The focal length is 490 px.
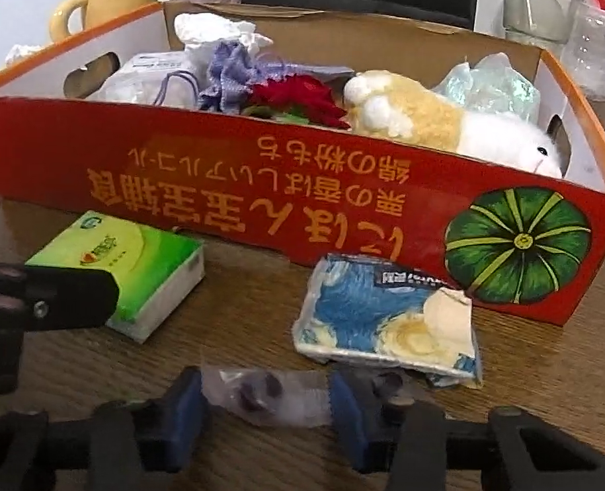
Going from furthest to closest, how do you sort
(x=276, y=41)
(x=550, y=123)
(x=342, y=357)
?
(x=276, y=41) → (x=550, y=123) → (x=342, y=357)

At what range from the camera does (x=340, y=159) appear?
0.603ft

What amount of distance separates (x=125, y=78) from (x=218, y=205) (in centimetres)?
14.3

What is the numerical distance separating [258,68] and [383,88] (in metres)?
0.08

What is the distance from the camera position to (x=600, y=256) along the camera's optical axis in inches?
6.83

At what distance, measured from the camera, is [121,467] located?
0.07 meters

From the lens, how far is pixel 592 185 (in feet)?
0.64

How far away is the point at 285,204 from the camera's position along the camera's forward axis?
20.5cm

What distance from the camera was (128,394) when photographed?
0.17 m

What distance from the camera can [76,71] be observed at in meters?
0.31

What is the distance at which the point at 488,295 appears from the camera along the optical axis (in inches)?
7.98

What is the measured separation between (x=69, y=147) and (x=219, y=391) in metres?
0.14

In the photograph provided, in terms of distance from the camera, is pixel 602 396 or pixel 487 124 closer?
pixel 602 396

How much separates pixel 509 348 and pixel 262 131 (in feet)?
0.44

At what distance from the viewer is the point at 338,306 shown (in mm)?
186

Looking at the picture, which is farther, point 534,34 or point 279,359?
point 534,34

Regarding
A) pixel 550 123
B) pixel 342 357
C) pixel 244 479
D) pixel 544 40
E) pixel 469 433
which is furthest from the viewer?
pixel 544 40

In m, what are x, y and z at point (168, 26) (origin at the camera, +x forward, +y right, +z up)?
(0.405, -0.118, 0.200)

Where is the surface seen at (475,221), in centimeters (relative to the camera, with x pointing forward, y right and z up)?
(18.2, 6.7, 0.9)

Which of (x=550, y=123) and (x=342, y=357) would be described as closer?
(x=342, y=357)

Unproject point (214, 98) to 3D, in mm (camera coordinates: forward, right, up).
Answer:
(286, -52, 90)

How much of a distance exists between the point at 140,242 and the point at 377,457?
146 mm
